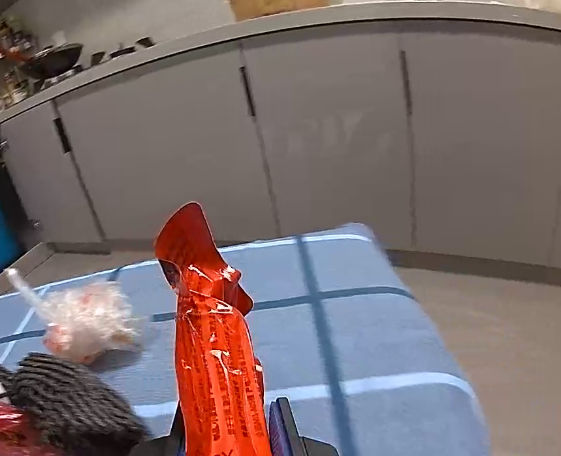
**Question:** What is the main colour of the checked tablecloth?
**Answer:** Blue.

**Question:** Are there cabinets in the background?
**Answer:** Yes, there is a row of cabinets along the back.

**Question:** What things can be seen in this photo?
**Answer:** There is a shiny red packet, a crumpled clear plastic bag, a dark grey knitted item, a checked tablecloth, cabinets and a pan on the counter.

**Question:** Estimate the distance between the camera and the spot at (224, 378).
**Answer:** 103 millimeters.

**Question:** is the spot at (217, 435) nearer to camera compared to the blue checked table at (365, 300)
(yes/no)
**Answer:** Yes.

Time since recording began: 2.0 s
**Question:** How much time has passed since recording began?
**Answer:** 2.0 seconds have passed since recording began.

